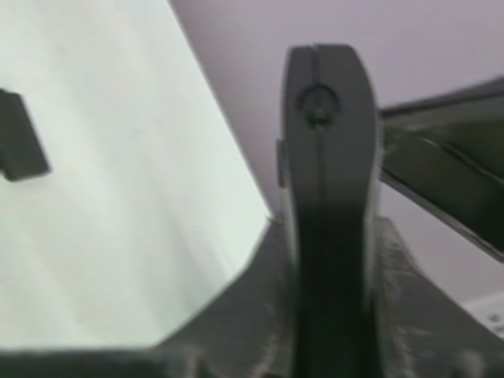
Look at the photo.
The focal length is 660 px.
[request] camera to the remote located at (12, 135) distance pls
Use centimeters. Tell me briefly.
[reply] 43.3 centimeters.
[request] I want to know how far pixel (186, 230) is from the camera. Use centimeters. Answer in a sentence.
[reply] The depth is 60.5 centimeters.
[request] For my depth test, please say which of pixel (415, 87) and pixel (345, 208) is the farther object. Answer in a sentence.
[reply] Pixel (415, 87) lies farther out.
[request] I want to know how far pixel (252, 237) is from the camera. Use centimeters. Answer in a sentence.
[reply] The camera is 73.7 centimeters from pixel (252, 237).
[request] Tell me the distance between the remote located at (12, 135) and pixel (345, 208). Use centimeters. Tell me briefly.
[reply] 38.2 centimeters
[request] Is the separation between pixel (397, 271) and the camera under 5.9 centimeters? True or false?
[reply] false
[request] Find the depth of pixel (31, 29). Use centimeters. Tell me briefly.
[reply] 49.9 centimeters.
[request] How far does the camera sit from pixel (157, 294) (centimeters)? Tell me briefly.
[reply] 52.7 centimeters, roughly.
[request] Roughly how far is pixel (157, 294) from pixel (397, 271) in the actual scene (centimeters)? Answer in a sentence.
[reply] It's about 43.3 centimeters.
